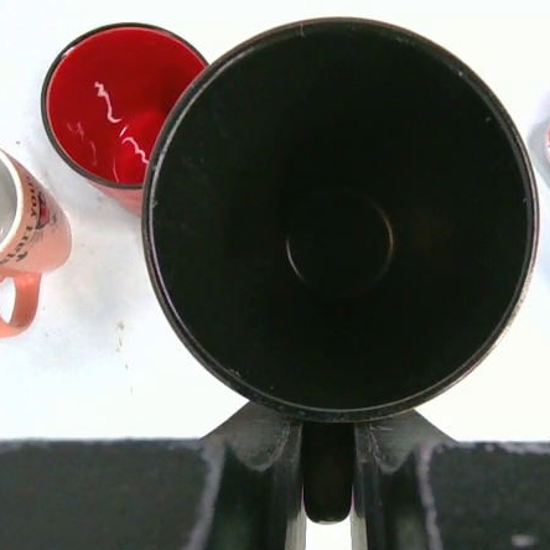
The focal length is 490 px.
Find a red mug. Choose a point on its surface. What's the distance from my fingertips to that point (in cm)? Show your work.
Where the fingertips would meet: at (331, 358), depth ~ 14.9 cm
Red mug: at (114, 83), depth ~ 26.8 cm
Forward = object depth - fingertip depth = 26.8 - 14.9 = 11.9 cm
Right of the fingertips ~ -12.3 cm
Down from the fingertips ~ -13.9 cm
Total distance = sqrt(forward**2 + right**2 + down**2) = sqrt(11.9**2 + (-12.3)**2 + (-13.9)**2) = 22.0 cm
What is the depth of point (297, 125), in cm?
11.2
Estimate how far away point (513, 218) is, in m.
0.090
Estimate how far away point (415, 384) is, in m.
0.090
